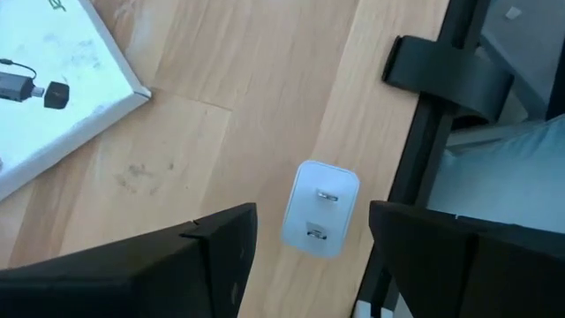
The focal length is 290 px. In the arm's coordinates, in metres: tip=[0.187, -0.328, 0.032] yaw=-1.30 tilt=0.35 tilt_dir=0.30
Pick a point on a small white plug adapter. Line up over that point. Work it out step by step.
Small white plug adapter: at (320, 209)
Where the gripper would land: (311, 211)
Gap right in the image ~ 0.003 m
Gap up in the image ~ 0.001 m
Image right, in the arm's axes = (cos(yaw), sin(yaw)) = (cos(-1.30), sin(-1.30)) = (0.267, -0.964)
Image up, in the arm's axes = (-sin(yaw), cos(yaw)) = (0.964, 0.267)
Move = gap right * image right + gap up * image up = 0.003 * (0.267, -0.964) + 0.001 * (0.964, 0.267) = (0.002, -0.003) m
Target = tip + move = (0.187, -0.328) + (0.002, -0.003) = (0.189, -0.331) m
Length of the move = sqrt(0.002**2 + (-0.003)**2) = 0.004 m
Lined up already (within 0.02 m)? 0.004 < 0.02, so yes
